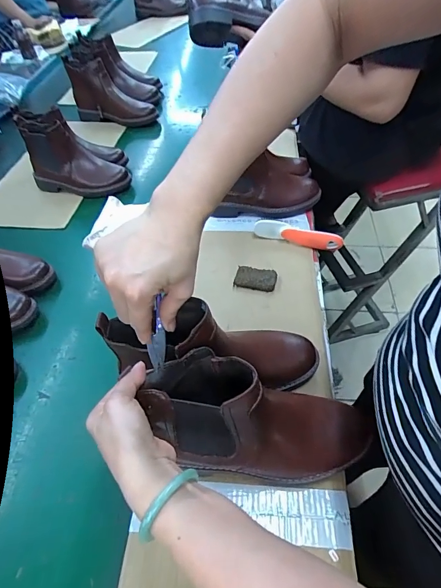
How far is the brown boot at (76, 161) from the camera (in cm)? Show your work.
Edges: (17, 116), (124, 191)
True span ≈ 30.3 cm
Span in pixels = √((124 − 17)² + (191 − 116)²) = 131 px
Focal length ≈ 360 px
Distance from the camera = focal length × true span ÷ span in pixels = 360 × 30.3 ÷ 131 = 83.3 cm
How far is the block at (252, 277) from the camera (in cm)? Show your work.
Edges: (235, 276), (276, 282)
True span ≈ 7.3 cm
Span in pixels = √((276 − 235)² + (282 − 276)²) = 41 px
Distance from the camera = focal length × true span ÷ span in pixels = 360 × 7.3 ÷ 41 = 64.1 cm
